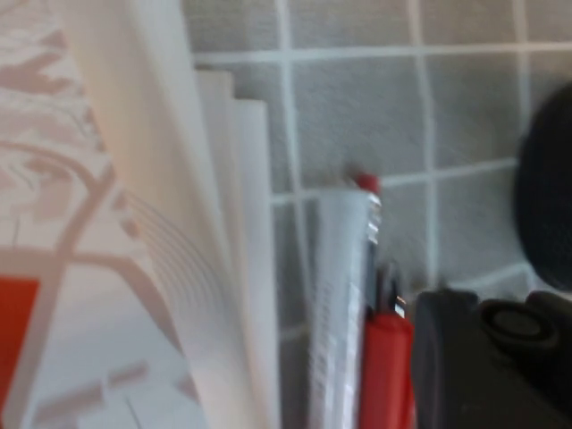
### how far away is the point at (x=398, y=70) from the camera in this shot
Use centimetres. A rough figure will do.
17

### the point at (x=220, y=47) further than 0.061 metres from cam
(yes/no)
yes

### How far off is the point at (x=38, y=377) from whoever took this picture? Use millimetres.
103

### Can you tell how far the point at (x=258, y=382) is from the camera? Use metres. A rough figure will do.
0.15

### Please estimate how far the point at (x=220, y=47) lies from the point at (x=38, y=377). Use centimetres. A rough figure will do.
9

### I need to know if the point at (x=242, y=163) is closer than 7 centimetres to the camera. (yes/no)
no

